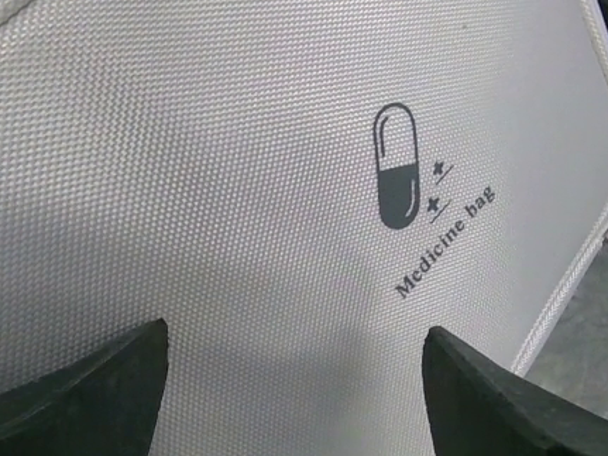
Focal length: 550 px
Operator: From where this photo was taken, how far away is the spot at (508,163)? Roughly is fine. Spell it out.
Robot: twenty-one centimetres
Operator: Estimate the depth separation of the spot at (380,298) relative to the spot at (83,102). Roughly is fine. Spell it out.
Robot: five centimetres
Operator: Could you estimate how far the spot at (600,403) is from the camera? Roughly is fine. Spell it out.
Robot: forty-five centimetres
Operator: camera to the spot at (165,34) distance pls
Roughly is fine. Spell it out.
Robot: fourteen centimetres
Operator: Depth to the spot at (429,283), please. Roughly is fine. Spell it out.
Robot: nineteen centimetres
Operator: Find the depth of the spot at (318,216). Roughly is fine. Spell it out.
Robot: seventeen centimetres
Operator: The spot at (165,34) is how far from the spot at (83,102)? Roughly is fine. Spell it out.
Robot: three centimetres
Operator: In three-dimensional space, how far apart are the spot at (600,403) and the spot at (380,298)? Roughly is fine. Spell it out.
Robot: thirty-eight centimetres
